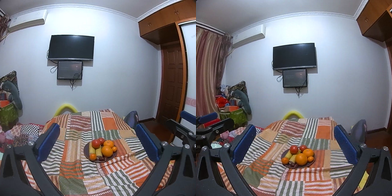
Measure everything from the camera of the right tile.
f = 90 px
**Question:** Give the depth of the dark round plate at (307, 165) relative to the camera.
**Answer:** roughly 38.2 centimetres

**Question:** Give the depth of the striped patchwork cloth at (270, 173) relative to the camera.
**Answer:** roughly 32.2 centimetres

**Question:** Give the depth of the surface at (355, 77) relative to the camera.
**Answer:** roughly 135.7 centimetres

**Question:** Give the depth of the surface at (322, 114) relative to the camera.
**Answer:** roughly 153.6 centimetres

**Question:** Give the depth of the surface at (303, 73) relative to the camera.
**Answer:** roughly 143.1 centimetres

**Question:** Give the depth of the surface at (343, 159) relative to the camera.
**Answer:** roughly 38.8 centimetres

